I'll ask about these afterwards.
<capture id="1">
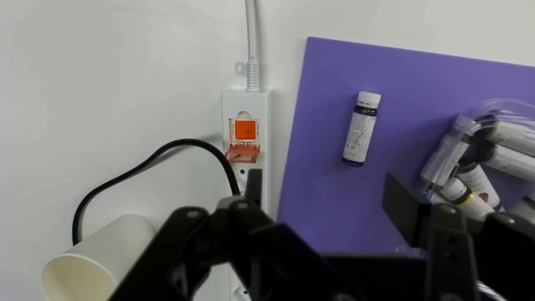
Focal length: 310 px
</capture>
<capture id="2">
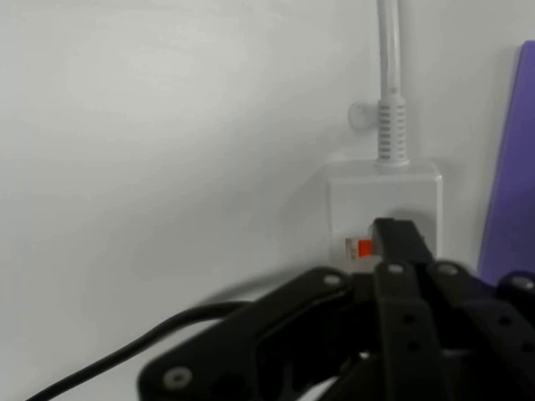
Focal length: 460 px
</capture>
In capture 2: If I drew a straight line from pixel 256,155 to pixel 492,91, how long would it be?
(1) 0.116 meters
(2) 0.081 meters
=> (1)
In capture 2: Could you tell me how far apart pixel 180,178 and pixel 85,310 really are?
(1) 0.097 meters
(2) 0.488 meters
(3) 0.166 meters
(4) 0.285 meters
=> (1)
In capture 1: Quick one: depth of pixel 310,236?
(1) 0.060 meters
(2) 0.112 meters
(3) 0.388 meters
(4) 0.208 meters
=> (3)
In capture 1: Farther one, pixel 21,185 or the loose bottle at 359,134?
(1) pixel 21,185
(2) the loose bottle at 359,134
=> (1)
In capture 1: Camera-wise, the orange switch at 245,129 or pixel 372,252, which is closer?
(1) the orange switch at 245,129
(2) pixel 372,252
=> (1)
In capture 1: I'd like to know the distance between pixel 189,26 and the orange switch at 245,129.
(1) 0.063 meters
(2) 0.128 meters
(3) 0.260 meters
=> (2)
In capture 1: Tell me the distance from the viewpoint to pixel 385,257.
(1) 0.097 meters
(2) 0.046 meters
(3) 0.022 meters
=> (1)
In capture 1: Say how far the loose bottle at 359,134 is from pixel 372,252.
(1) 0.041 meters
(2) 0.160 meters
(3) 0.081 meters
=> (2)
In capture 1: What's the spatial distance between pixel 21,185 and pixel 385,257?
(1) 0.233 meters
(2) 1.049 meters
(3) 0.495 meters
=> (3)
